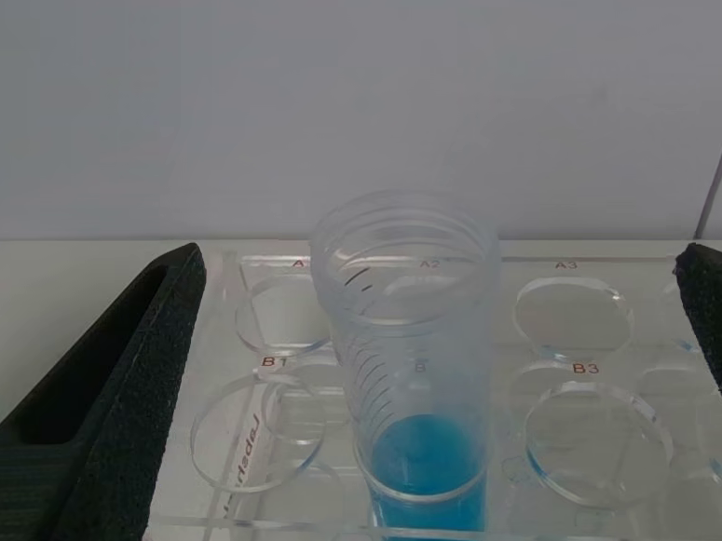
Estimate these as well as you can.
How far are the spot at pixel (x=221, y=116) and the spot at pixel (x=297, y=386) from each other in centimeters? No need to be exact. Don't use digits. twelve centimetres
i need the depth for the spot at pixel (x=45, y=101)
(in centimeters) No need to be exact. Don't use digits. twenty-seven centimetres
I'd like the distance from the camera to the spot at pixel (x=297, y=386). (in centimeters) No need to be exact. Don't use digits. twenty-five centimetres
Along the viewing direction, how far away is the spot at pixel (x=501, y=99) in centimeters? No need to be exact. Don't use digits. twenty-five centimetres
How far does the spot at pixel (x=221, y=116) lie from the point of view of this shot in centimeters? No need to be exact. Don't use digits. twenty-seven centimetres
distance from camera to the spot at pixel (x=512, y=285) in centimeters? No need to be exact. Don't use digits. twenty-seven centimetres
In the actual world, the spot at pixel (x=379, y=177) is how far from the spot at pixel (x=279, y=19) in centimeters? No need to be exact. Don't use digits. eight centimetres
